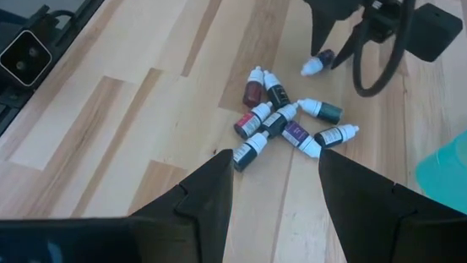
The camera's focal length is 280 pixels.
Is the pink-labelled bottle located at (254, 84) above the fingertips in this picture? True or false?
True.

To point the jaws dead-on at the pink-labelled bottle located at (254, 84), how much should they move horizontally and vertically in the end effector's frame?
Left by 0.7 centimetres, then down by 2.1 centimetres.

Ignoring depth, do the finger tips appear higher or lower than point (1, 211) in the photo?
Higher.

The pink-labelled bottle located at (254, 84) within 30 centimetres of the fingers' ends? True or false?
True.

